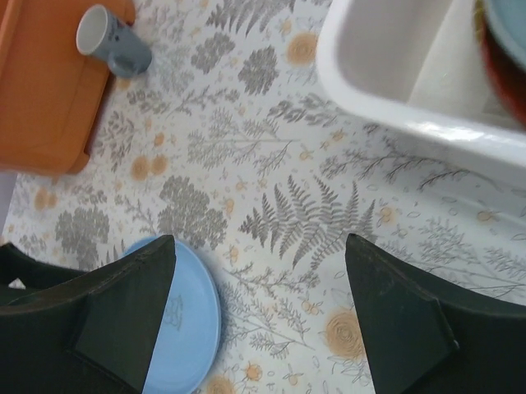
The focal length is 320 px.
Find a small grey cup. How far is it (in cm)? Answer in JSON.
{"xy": [113, 42], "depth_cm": 43.8}
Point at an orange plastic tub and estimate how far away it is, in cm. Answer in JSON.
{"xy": [41, 91], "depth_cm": 44.9}
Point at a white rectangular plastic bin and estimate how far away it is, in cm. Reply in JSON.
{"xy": [370, 57], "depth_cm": 20.1}
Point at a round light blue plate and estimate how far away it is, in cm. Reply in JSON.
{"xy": [187, 321], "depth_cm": 39.9}
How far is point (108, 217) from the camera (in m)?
0.509
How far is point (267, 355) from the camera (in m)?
0.347
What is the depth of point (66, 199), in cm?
57.3
